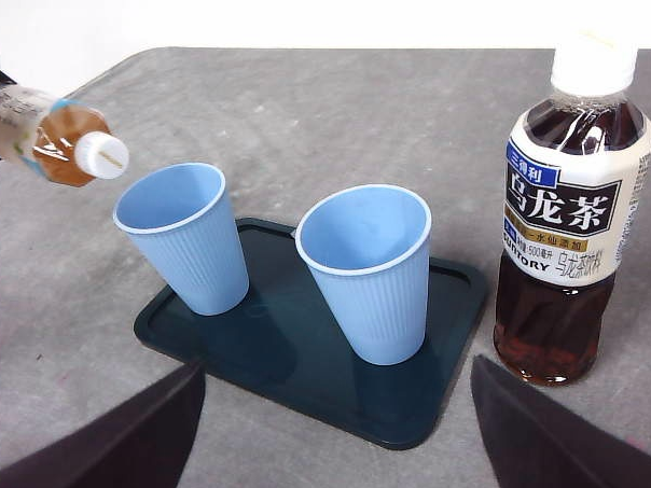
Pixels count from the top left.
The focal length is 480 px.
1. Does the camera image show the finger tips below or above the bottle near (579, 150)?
Below.
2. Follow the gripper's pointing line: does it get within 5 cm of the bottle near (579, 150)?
No.
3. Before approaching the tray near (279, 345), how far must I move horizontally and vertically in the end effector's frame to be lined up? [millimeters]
Left: 45 mm, down: 127 mm.
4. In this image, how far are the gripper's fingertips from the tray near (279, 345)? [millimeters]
Approx. 259 mm.
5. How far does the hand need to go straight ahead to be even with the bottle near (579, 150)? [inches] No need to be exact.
Approx. 4 in.
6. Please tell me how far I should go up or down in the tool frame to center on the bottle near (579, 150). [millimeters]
Up: 40 mm.
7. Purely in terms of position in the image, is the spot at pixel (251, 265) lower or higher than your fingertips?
Higher.
